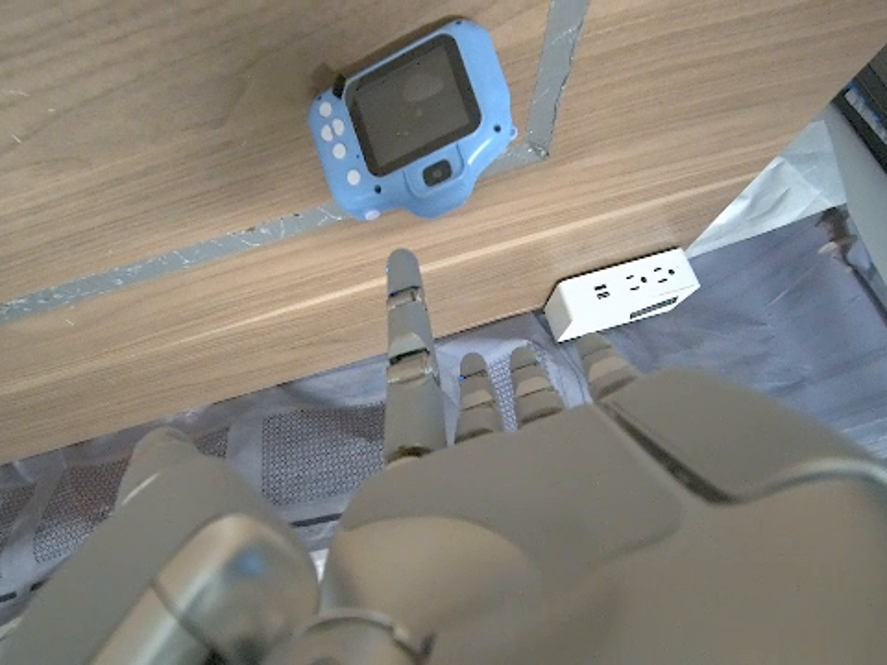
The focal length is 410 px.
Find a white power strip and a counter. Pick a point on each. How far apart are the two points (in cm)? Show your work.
White power strip: at (627, 298), depth ≈ 43.4 cm
Counter: at (56, 185), depth ≈ 19.1 cm
Gap in the image plane ≈ 39.3 cm
Depth gap = 43.4 − 19.1 = 24.3 cm
Total distance = √(gap in the image plane² + depth gap²) = √(39.3² + 24.3²) = 46.2 cm
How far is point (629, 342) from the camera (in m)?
0.486
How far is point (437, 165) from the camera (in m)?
0.166
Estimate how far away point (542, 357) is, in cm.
48.2
